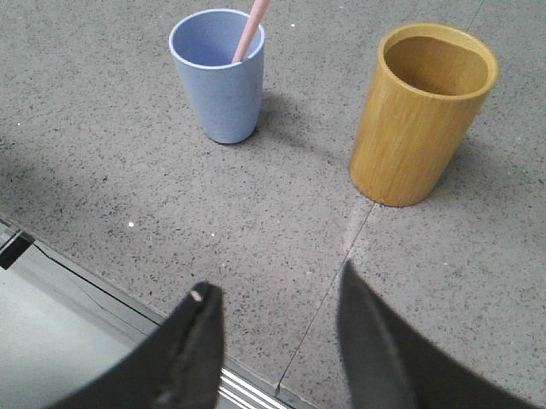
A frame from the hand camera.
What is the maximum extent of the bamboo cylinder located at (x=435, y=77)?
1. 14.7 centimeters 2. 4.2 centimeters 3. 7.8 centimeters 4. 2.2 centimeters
1
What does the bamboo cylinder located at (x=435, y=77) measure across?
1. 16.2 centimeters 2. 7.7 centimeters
2
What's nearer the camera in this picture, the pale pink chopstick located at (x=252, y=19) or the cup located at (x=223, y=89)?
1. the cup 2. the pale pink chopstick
2
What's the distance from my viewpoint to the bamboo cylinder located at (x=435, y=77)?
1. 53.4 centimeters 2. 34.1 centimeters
2
